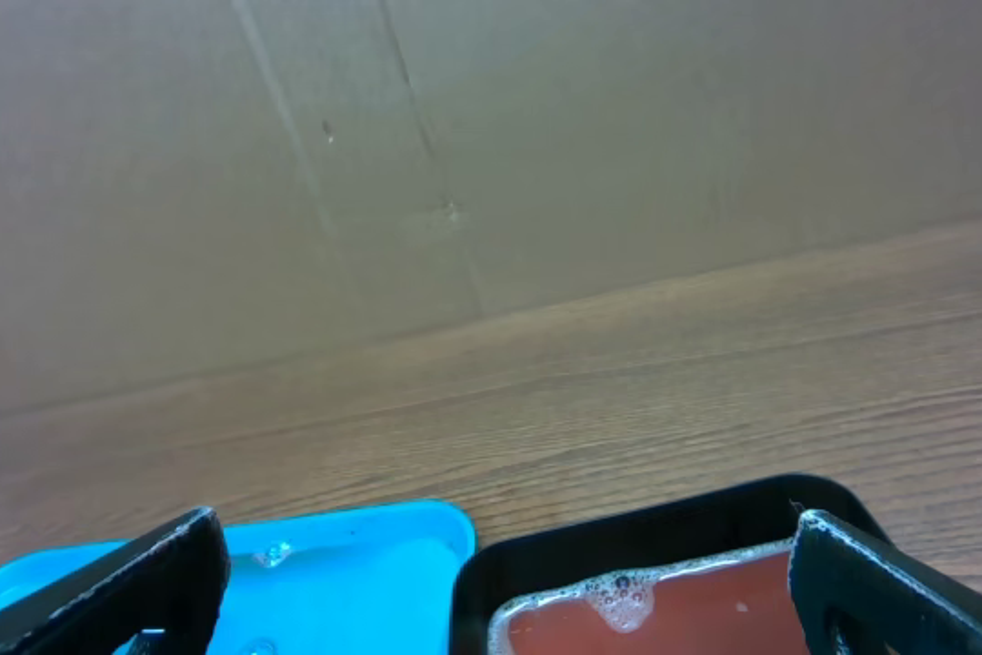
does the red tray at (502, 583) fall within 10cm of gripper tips Nope.
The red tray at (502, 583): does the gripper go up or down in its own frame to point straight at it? Down.
